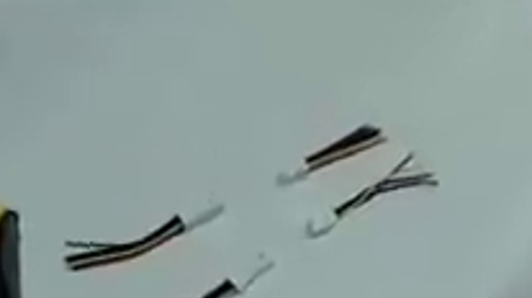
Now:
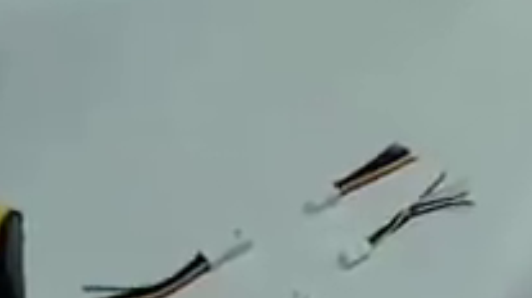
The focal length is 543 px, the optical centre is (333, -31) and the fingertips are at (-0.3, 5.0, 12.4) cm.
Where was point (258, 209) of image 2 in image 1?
[231, 178]
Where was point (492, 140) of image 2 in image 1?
[468, 128]
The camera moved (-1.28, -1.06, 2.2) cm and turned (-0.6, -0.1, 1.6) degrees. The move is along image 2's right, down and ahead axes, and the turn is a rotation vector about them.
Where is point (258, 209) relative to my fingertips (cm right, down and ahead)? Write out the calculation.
In image 1: (231, 178)
Lens distortion: too large to triangulate
Depth ≈ 27.3 cm
Right of the camera ≈ -4.1 cm
Down from the camera ≈ 13.1 cm
Offset = (right, down, depth) − fingertips = (-4.1, 13.1, 27.3) − (-0.3, 5.0, 12.4) = (-3.8, 8.1, 14.9) cm
Between the fingers? no
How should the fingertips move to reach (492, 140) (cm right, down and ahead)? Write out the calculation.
In image 1: (468, 128)
Lens distortion: too large to triangulate
Depth ≈ 34.6 cm
Right of the camera ≈ 10.8 cm
Down from the camera ≈ 11.6 cm
Offset = (right, down, depth) − fingertips = (10.8, 11.6, 34.6) − (-0.3, 5.0, 12.4) = (11.1, 6.6, 22.2) cm
Between the fingers? no
